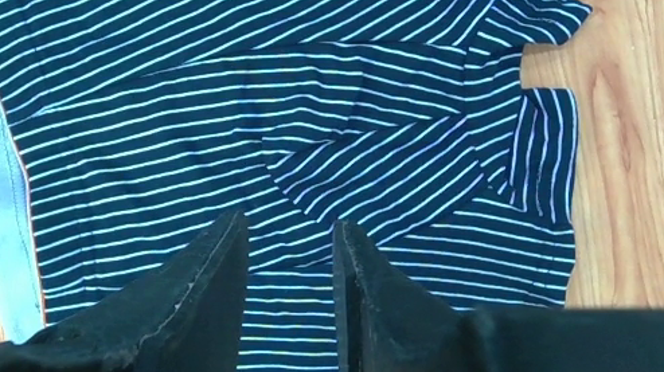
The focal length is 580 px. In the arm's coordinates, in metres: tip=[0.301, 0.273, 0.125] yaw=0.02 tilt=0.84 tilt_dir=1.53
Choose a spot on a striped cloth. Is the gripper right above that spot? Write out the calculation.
Striped cloth: pixel (260, 8)
Where the gripper would land: (285, 189)
Error right in the picture ≈ -0.010 m
Error up in the picture ≈ 0.079 m
Picture right, in the arm's axes = (cos(yaw), sin(yaw)) = (cos(0.02), sin(0.02)) = (1.000, 0.020)
Picture up, in the arm's axes = (-sin(yaw), cos(yaw)) = (-0.020, 1.000)
Move = error right × picture right + error up × picture up = -0.010 × (1.000, 0.020) + 0.079 × (-0.020, 1.000) = (-0.012, 0.079) m
New position = tip + move = (0.301, 0.273) + (-0.012, 0.079) = (0.289, 0.352) m
Distance to move = √((-0.012)² + 0.079²) = 0.080 m
Lined up (within 0.02 m)? 0.080 ≥ 0.02, so no
